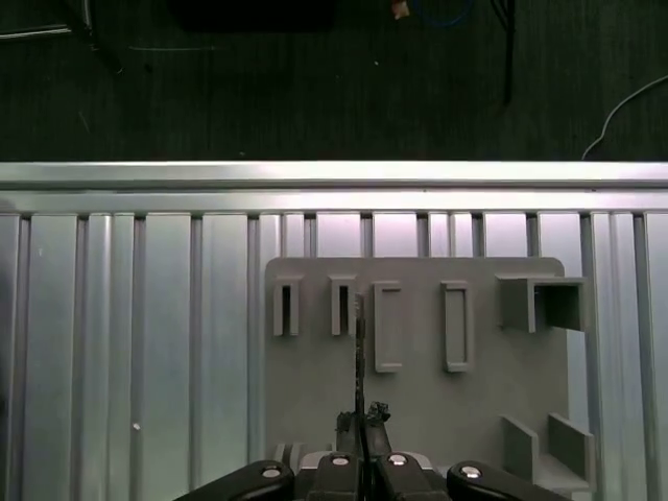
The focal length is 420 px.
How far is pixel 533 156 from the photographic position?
3.650 feet

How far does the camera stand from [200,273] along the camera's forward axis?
0.938 feet

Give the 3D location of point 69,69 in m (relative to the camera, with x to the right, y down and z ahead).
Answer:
(-0.707, -0.502, 1.098)

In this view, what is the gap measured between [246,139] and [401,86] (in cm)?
43.8

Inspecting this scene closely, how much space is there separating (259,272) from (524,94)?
3.670 ft

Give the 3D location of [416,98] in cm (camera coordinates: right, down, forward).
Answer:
(22.7, -42.4, 110.9)

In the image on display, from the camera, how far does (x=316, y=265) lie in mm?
281

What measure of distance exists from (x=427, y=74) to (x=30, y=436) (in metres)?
1.14

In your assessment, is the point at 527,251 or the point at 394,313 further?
the point at 527,251

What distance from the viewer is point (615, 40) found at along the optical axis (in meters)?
1.16

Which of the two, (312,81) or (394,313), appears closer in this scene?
(394,313)

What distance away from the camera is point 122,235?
0.934 feet

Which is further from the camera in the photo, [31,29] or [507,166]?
[31,29]

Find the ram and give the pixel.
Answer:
(360, 351)

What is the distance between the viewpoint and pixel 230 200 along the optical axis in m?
0.29

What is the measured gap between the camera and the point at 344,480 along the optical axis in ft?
0.32

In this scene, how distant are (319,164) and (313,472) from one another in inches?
8.64

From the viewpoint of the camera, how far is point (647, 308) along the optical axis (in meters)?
0.29
